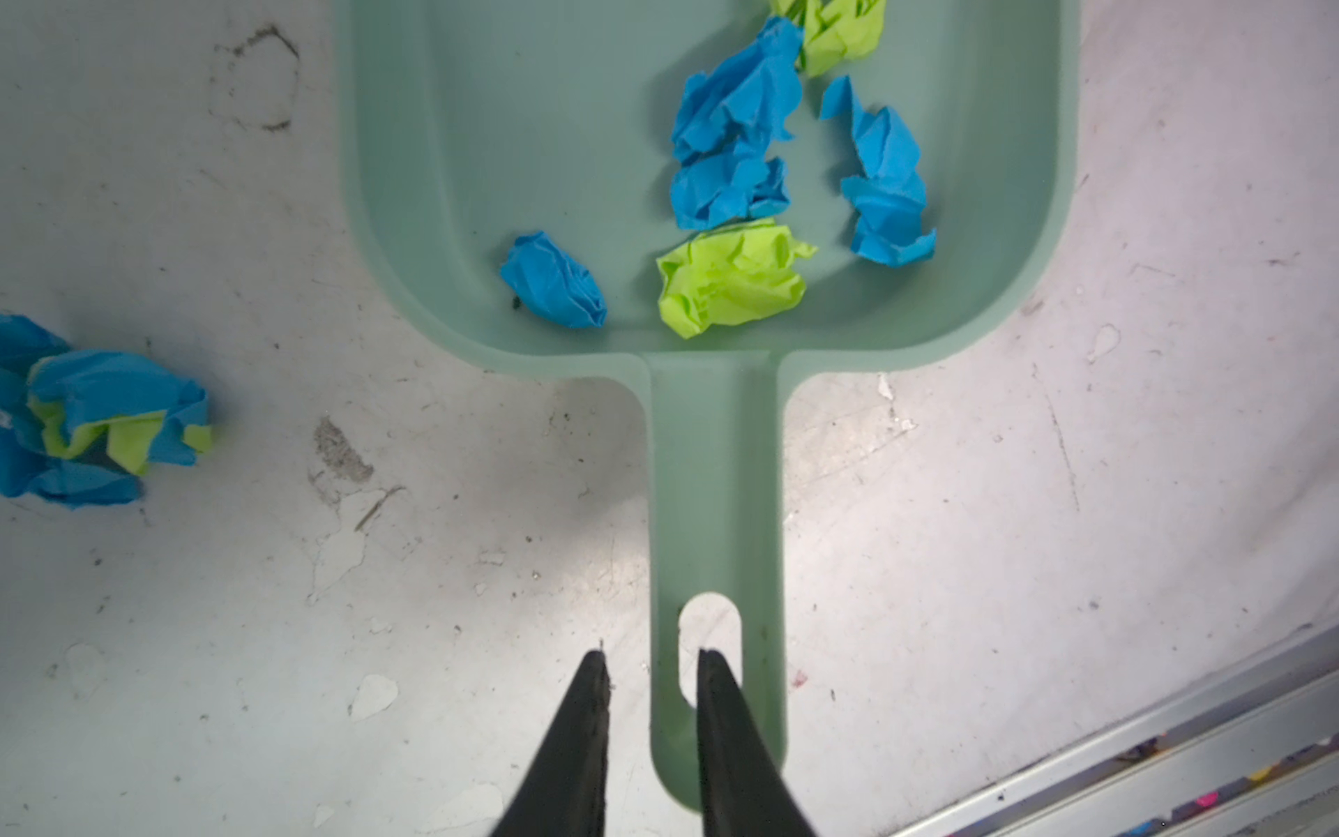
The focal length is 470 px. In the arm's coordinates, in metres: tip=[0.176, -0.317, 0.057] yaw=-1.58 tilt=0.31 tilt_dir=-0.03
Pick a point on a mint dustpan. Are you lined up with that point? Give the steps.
Mint dustpan: pixel (508, 145)
Where the gripper would land: (653, 685)
Error right in the image ~ -0.034 m
Error up in the image ~ 0.107 m
Image right, in the arm's axes = (cos(yaw), sin(yaw)) = (cos(-1.58), sin(-1.58)) = (-0.009, -1.000)
Image up, in the arm's axes = (-sin(yaw), cos(yaw)) = (1.000, -0.009)
Move = error right * image right + error up * image up = -0.034 * (-0.009, -1.000) + 0.107 * (1.000, -0.009) = (0.107, 0.033) m
Goal = tip + move = (0.176, -0.317) + (0.107, 0.033) = (0.283, -0.284) m
Distance to move = sqrt(0.107**2 + 0.033**2) = 0.112 m
Lined up (within 0.02 m)? 0.112 >= 0.02, so no
